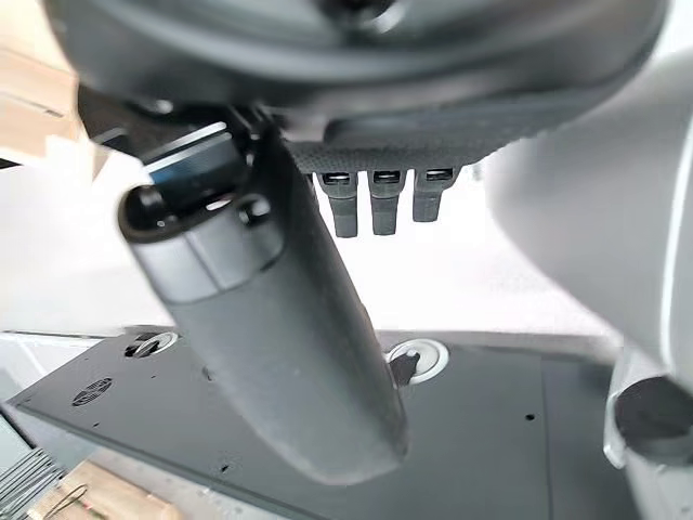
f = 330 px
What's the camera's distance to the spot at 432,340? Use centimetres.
around 68 cm
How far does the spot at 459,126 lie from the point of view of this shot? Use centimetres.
around 6 cm
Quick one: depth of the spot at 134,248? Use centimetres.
around 5 cm
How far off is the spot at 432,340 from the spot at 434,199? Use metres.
around 0.57 m
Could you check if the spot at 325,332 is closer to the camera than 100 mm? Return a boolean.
true
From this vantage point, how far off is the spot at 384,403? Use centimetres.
around 9 cm
